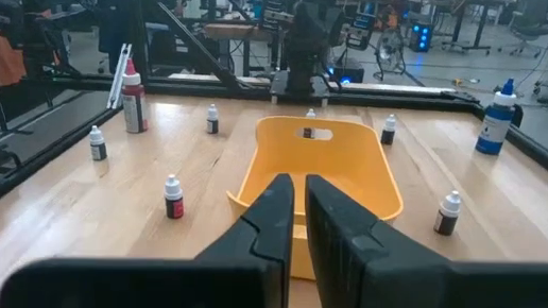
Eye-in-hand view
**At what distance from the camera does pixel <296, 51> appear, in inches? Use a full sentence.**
The camera's distance to pixel <296, 51> comes out to 28.0 in.

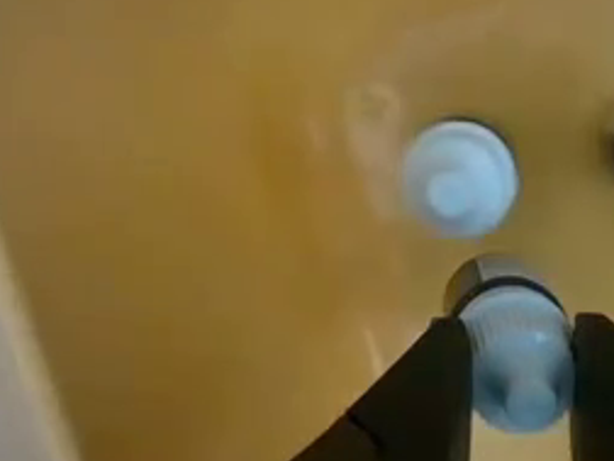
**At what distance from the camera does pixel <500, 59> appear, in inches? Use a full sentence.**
The camera's distance to pixel <500, 59> comes out to 5.6 in.

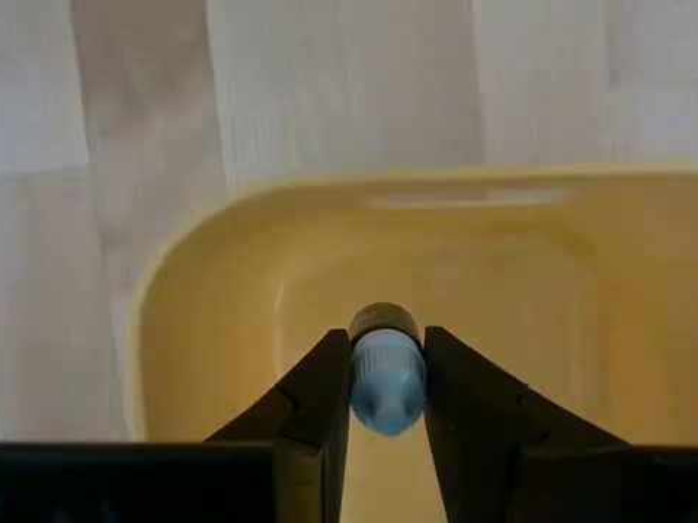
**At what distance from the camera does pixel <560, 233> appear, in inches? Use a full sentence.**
The camera's distance to pixel <560, 233> comes out to 6.5 in.

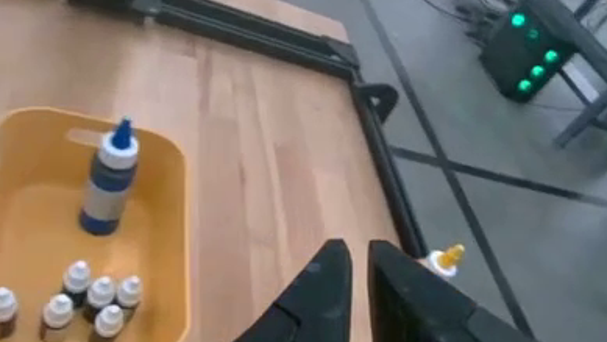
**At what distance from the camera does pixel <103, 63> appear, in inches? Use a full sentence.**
The camera's distance to pixel <103, 63> comes out to 23.1 in.

